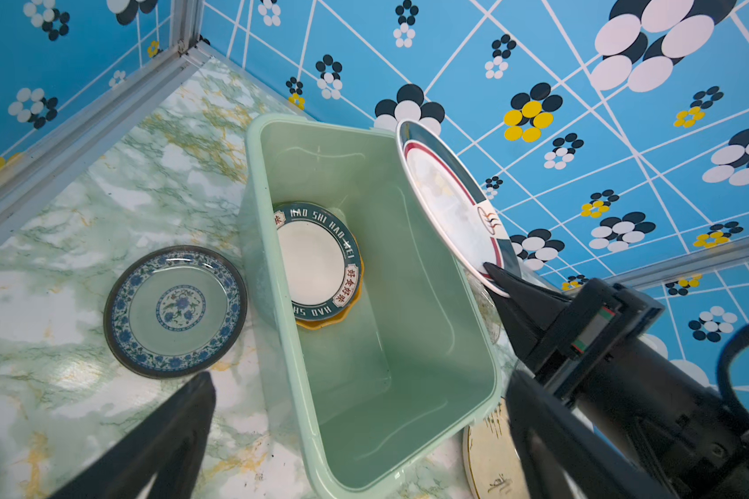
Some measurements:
1. How far are the pincers' tips from the small blue-green plate near (176, 303)?
37.3 cm
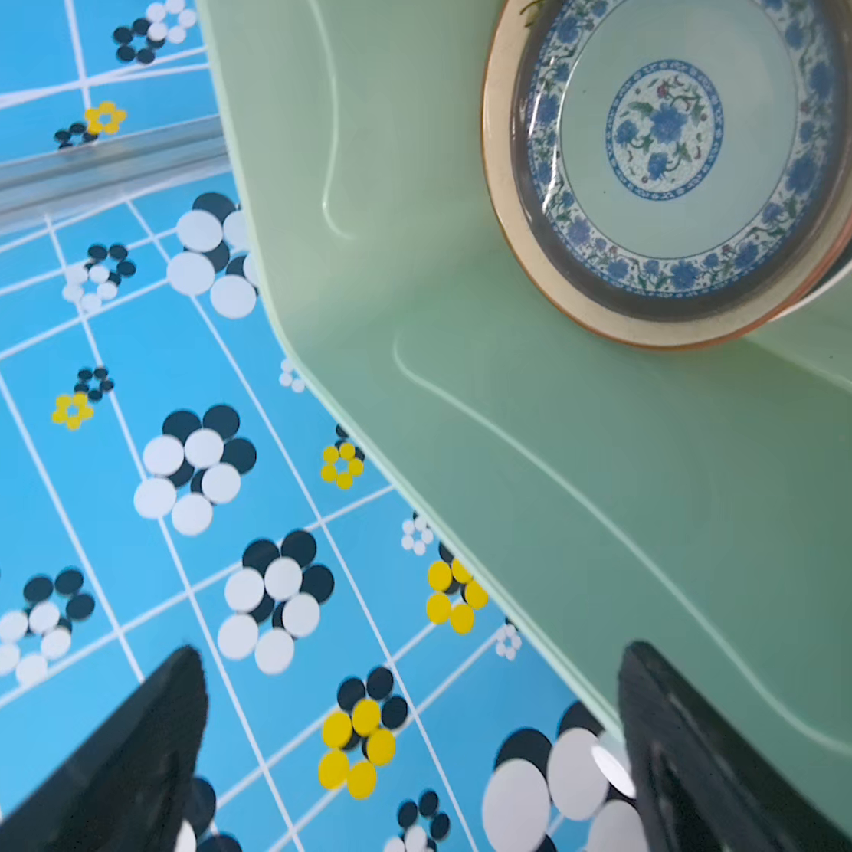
2. How far are the pincers' tips from the blue-flowered plate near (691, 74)?
23.0 cm
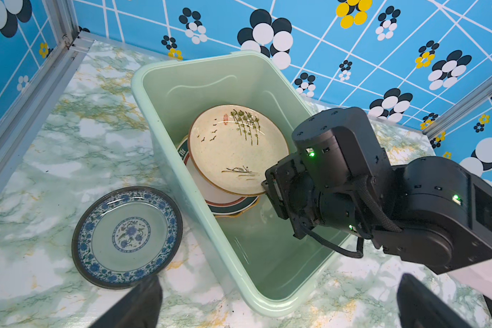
3. How far are the pincers' tips from the blue patterned plate near (127, 232)?
39.7 cm
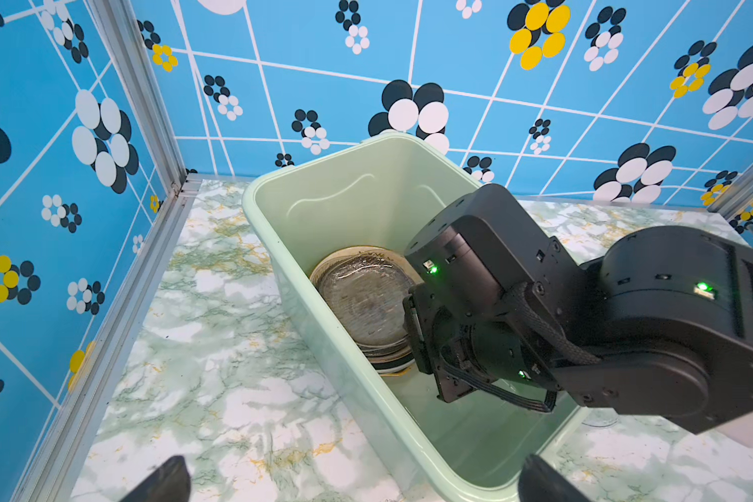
4. How far are the pincers' tips from the mint-green plastic bin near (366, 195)?
42.3 cm
